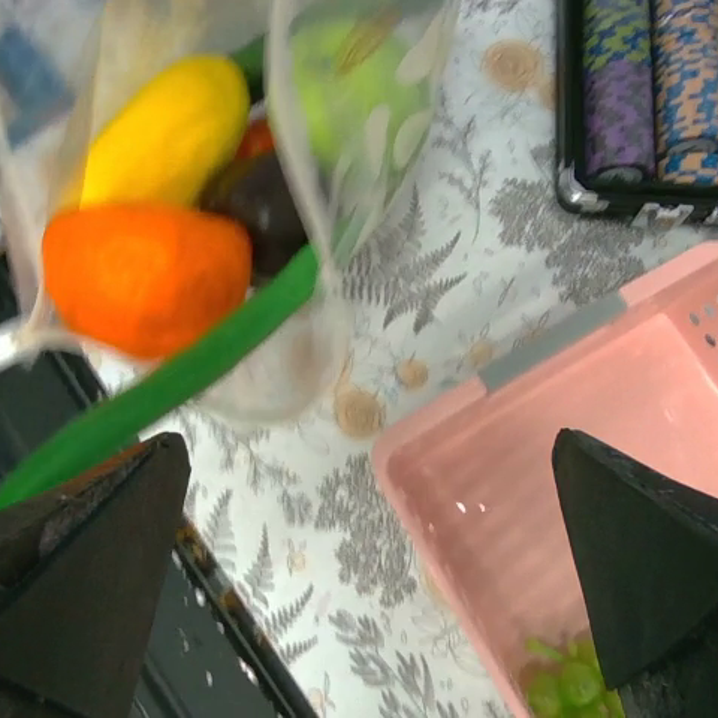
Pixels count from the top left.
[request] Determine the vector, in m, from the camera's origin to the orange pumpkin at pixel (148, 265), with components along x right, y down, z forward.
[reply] (-0.076, -0.034, 0.220)
